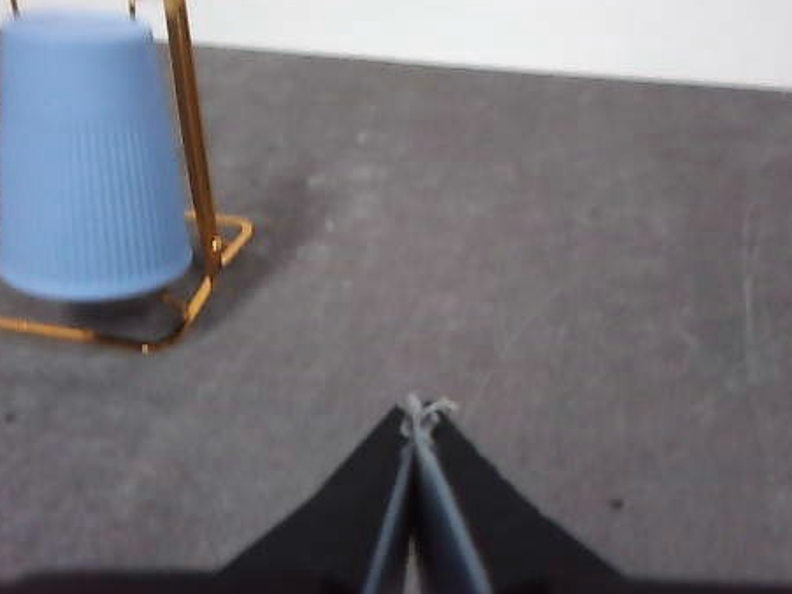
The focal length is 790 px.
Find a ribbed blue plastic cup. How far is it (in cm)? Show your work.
Location: (86, 159)
Endpoints: (93, 13), (93, 301)
Size in the image = 301 − 13 = 288 px
Physical size ≈ 11.7 cm
Distance = focal length × physical size / size in the image = 790 × 11.7 / 288 = 32.1 cm
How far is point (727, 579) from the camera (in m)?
0.278
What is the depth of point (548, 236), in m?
0.479
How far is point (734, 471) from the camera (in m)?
0.321
